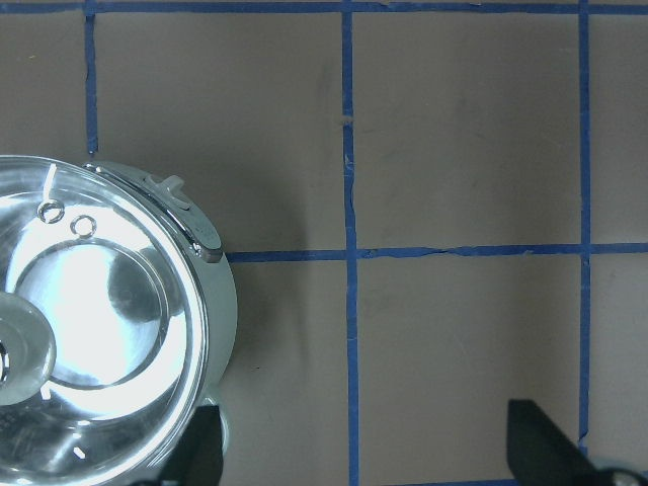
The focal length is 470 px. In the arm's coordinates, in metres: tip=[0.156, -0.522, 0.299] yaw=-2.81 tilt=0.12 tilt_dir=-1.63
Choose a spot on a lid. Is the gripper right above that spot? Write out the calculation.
Lid: at (102, 301)
Spot straight below the gripper: (326, 308)
Error right in the picture ~ -0.197 m
Error up in the picture ~ 0.016 m
Picture right, in the arm's axes = (cos(yaw), sin(yaw)) = (cos(-2.81), sin(-2.81)) = (-0.946, -0.326)
Picture up, in the arm's axes = (-sin(yaw), cos(yaw)) = (0.326, -0.946)
Move = error right * picture right + error up * picture up = -0.197 * (-0.946, -0.326) + 0.016 * (0.326, -0.946) = (0.192, 0.049) m
Target = tip + move = (0.156, -0.522) + (0.192, 0.049) = (0.348, -0.473) m
Length of the move = sqrt(0.192**2 + 0.049**2) = 0.198 m
Lined up (within 0.02 m)? 0.198 >= 0.02, so no
